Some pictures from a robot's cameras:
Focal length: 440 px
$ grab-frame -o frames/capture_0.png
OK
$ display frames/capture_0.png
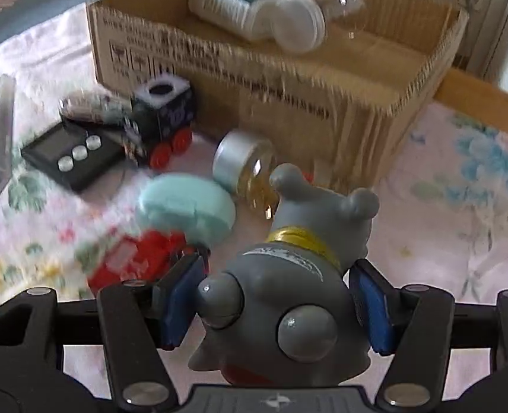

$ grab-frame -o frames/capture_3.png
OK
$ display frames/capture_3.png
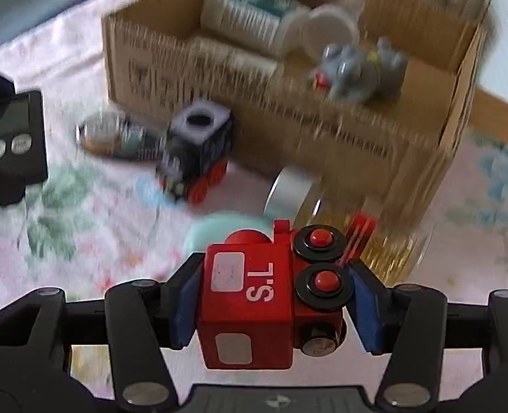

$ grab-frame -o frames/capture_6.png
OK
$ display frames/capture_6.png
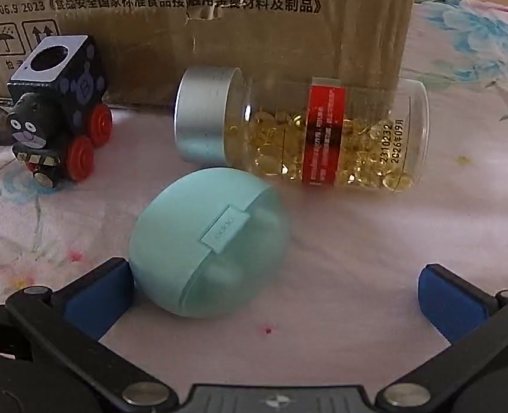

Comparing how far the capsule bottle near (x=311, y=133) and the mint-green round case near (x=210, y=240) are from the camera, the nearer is the mint-green round case.
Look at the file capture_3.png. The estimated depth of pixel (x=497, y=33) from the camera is 43 in.
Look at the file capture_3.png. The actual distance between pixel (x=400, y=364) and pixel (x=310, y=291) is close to 2 in.
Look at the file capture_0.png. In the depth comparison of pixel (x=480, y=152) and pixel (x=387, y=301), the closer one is pixel (x=387, y=301).
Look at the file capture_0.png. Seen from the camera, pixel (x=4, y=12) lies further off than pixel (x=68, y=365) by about 17 in.
